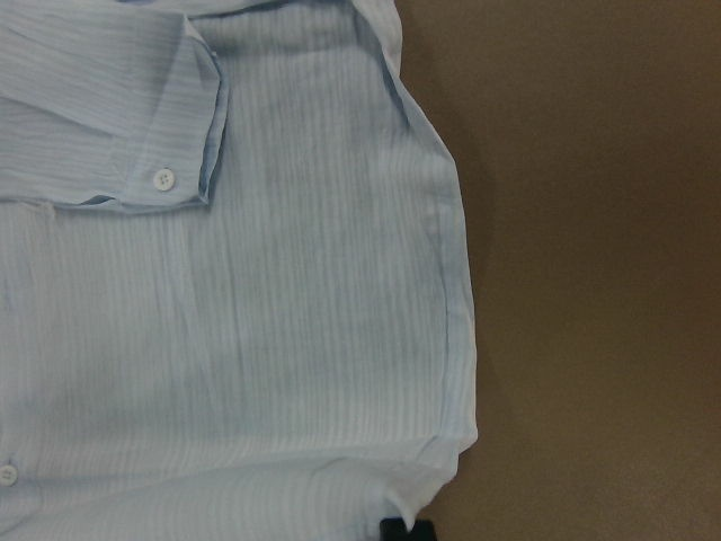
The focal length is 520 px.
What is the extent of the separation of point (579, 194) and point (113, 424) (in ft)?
0.956

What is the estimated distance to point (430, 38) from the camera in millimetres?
268

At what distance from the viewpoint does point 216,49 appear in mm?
285

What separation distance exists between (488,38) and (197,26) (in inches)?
6.16

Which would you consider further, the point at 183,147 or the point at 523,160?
the point at 183,147

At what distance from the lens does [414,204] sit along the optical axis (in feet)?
0.884

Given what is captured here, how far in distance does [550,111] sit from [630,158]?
0.045m

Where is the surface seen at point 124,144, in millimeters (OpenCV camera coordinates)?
(-136, -71, 299)

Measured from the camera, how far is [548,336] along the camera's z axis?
0.874ft

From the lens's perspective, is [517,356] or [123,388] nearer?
[517,356]

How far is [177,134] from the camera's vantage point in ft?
0.959

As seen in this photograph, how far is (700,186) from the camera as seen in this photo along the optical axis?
9.83 inches

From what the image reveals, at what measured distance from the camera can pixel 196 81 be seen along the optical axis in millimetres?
288

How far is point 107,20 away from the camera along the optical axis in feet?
0.966

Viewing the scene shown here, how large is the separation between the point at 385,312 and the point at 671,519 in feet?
0.581

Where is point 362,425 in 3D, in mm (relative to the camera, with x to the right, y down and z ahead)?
(0, 85, 284)

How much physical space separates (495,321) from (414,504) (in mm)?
122

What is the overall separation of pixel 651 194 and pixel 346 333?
168 mm

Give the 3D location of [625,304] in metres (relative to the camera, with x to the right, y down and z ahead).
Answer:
(0.131, 0.018, 0.259)

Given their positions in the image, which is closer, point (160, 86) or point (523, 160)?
point (523, 160)

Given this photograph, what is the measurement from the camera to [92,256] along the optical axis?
30.8 centimetres
